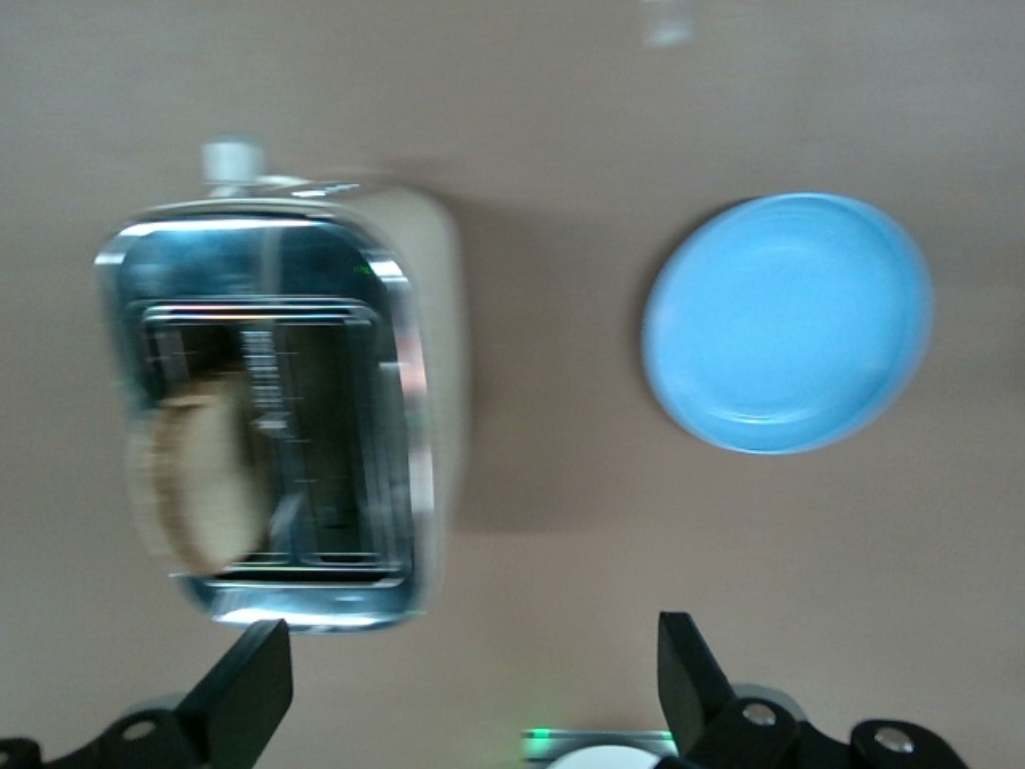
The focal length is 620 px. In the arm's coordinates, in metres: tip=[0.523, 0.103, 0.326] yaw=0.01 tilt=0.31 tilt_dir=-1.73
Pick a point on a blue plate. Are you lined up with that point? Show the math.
Blue plate: at (788, 316)
Going straight down, the gripper lands at: (525, 302)
Error right in the image: about 0.198 m
Error up in the image: about -0.011 m
Image right, in the arm's axes = (cos(yaw), sin(yaw)) = (cos(0.01), sin(0.01)) = (1.000, 0.010)
Image up, in the arm's axes = (-sin(yaw), cos(yaw)) = (-0.010, 1.000)
Move = error right * image right + error up * image up = 0.198 * (1.000, 0.010) + (-0.011) * (-0.010, 1.000) = (0.198, -0.009) m
Goal = tip + move = (0.523, 0.103) + (0.198, -0.009) = (0.721, 0.094) m
Distance to move = sqrt(0.198^2 + (-0.009)^2) = 0.198 m
Lined up (within 0.02 m)? 0.198 >= 0.02, so no
